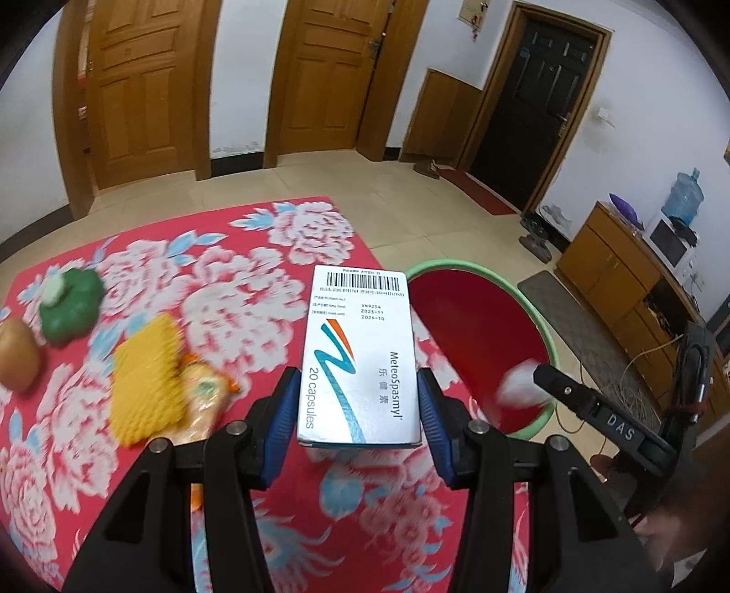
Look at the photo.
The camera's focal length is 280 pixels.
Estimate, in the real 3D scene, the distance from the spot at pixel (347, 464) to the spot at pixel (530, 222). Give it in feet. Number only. 7.7
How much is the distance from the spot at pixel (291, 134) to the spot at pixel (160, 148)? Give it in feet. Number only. 3.1
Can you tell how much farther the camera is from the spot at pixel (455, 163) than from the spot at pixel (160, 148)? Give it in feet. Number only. 3.9
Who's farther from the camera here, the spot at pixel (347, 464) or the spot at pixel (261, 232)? spot at pixel (261, 232)
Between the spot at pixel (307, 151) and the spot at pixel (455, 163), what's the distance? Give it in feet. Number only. 4.8
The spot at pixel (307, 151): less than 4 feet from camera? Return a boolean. False
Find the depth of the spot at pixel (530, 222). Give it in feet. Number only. 6.3
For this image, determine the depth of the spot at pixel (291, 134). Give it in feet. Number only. 5.8
